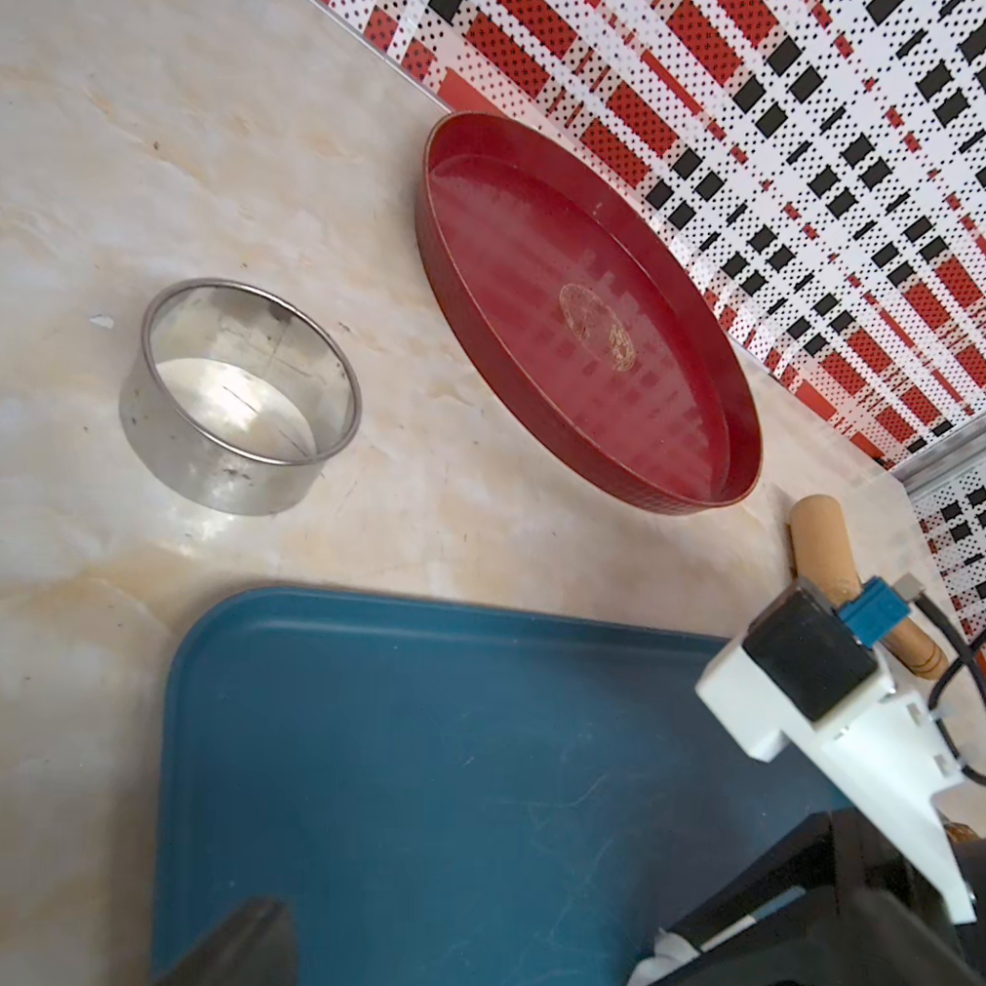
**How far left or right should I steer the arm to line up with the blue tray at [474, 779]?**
0.030 m left, roughly.

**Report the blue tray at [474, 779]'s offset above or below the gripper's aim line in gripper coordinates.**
The gripper should go 0.082 m down.

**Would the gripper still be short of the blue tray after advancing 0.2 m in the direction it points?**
No.

